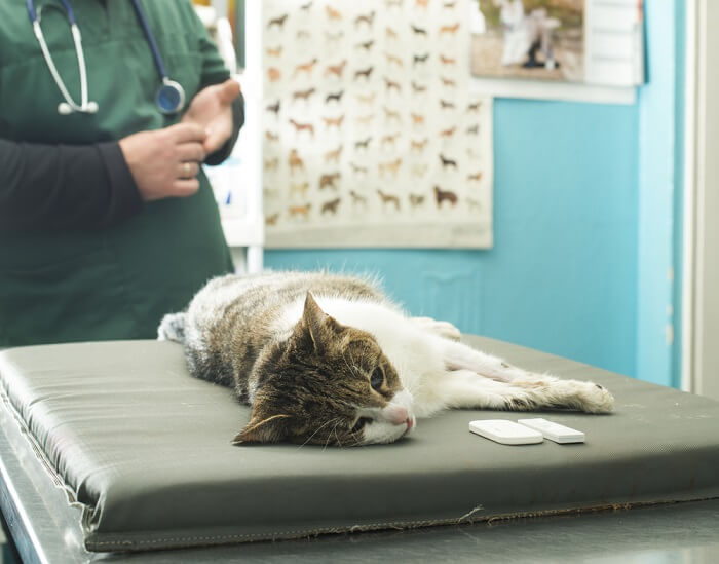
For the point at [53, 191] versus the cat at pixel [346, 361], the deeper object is the point at [53, 191].
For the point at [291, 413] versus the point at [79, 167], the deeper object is the point at [79, 167].
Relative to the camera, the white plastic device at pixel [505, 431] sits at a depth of 78.4 cm.
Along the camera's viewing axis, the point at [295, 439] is 79.0 cm out.
